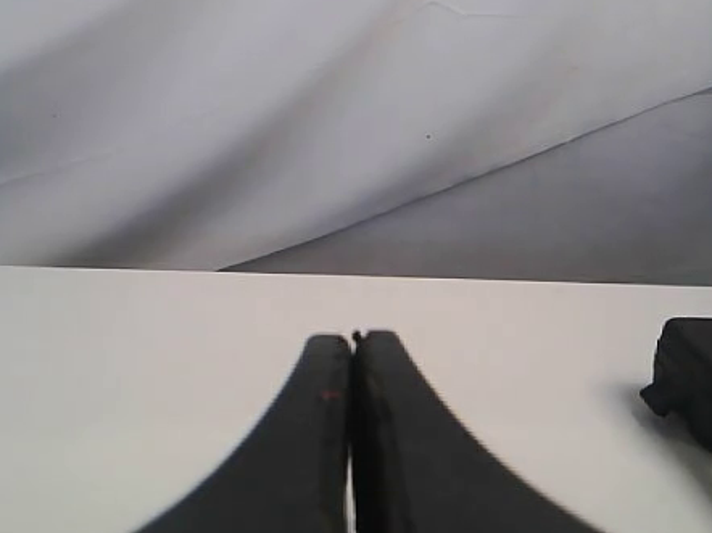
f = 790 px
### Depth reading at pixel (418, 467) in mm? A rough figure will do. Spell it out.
Eighty millimetres

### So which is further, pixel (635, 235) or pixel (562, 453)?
Pixel (635, 235)

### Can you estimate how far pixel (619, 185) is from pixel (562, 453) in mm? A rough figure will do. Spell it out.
Five hundred sixty-seven millimetres

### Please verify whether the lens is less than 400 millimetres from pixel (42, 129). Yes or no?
No

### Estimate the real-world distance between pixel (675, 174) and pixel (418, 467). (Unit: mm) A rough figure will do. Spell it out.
Nine hundred ninety-three millimetres

